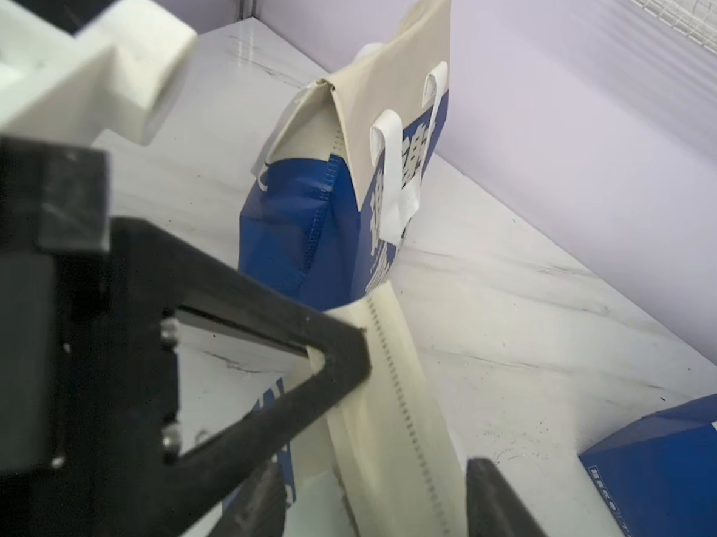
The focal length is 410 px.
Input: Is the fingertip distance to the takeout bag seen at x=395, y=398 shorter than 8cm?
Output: Yes.
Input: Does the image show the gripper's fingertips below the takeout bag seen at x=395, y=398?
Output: Yes.
